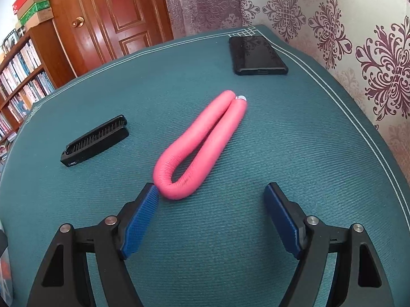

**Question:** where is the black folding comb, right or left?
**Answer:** left

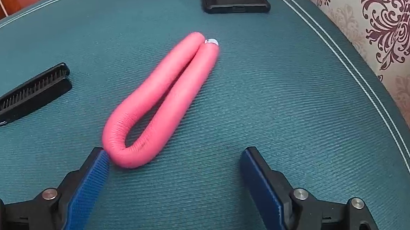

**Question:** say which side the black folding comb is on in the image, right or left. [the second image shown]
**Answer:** left

